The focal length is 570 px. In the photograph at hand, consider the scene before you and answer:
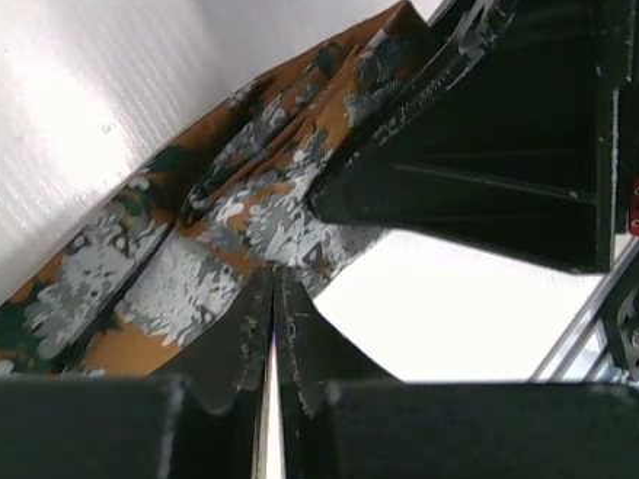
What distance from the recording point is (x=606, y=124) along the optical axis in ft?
0.384

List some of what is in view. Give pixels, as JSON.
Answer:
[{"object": "tie", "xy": [171, 280]}]

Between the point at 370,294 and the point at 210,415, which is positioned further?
the point at 370,294

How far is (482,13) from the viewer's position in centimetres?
12.6

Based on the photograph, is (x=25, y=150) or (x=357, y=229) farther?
(x=357, y=229)

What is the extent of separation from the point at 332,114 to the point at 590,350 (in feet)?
0.978

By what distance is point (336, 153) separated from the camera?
0.159 metres

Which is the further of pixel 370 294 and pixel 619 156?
pixel 370 294

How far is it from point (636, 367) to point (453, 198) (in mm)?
321

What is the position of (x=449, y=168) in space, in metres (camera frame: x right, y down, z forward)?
(0.031, -0.018, 0.142)

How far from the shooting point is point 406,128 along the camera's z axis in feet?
0.466

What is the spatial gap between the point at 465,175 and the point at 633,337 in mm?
310

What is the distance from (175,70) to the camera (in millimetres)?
177

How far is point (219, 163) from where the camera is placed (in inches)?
6.68

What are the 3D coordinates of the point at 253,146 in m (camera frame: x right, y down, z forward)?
(-0.020, -0.028, 0.166)

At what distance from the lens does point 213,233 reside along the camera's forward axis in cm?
16.6

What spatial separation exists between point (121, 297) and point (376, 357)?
0.409 feet

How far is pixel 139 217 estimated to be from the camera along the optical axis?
16.8cm
